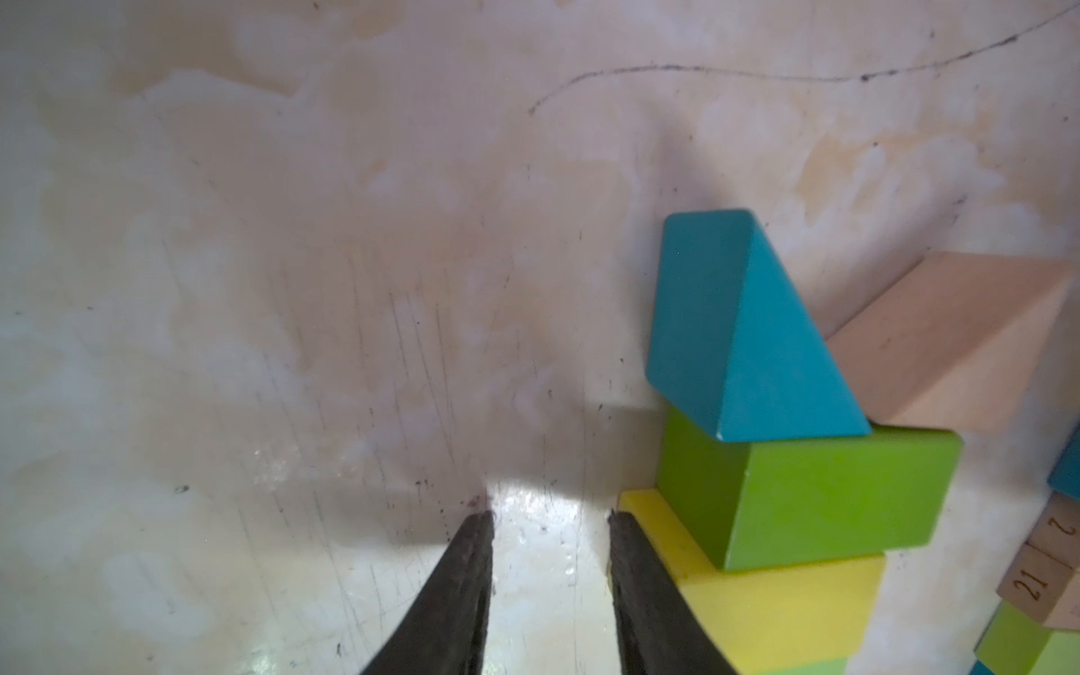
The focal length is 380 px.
To grasp the blue block at (744, 369), what opening width is needed, in cm? Digits only.

3

How far away does the blue block at (744, 369) sit from the point where this was shot, in cm? Digits only.

7

